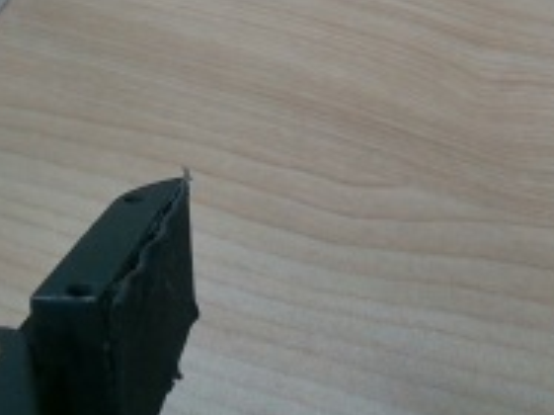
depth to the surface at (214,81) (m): 0.194
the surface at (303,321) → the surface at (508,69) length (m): 0.104
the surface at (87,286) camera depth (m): 0.071
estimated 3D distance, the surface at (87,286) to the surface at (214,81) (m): 0.131
